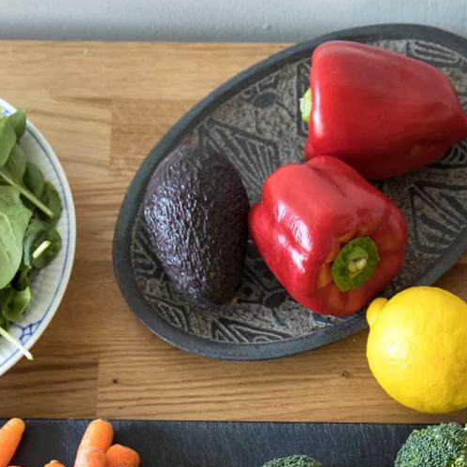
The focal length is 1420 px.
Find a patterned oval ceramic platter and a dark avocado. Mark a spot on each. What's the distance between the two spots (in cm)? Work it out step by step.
Patterned oval ceramic platter: at (281, 140), depth ≈ 86.0 cm
Dark avocado: at (198, 223), depth ≈ 79.9 cm
Offset in the image plane ≈ 7.3 cm
Depth offset = 86.0 − 79.9 = 6.1 cm
Total distance = √(offset in the image plane² + depth offset²) = √(7.3² + 6.1²) = 9.5 cm
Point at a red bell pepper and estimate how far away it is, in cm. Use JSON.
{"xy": [379, 110], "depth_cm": 80.8}
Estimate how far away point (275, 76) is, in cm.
86.8
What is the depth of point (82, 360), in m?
0.847
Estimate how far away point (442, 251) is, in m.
0.835
